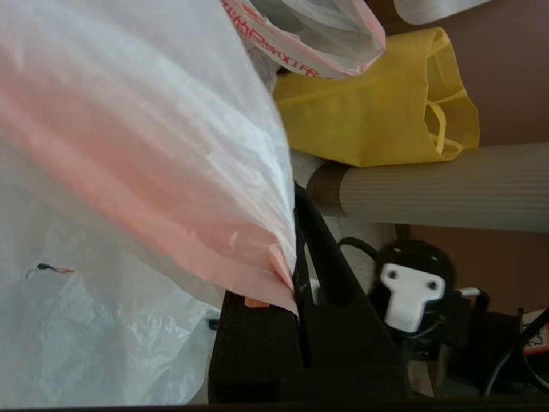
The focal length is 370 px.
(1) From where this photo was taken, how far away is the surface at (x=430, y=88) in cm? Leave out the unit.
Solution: 70.2
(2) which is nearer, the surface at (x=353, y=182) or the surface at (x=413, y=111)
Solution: surface at (x=413, y=111)
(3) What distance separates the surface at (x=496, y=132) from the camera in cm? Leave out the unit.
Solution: 82.1
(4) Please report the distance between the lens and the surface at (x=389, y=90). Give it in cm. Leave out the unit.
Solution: 63.3
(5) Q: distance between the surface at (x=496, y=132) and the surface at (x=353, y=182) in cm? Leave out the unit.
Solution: 31.3
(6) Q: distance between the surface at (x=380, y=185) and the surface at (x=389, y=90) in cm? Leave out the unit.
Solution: 21.7
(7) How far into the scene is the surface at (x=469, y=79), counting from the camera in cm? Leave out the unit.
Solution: 79.7
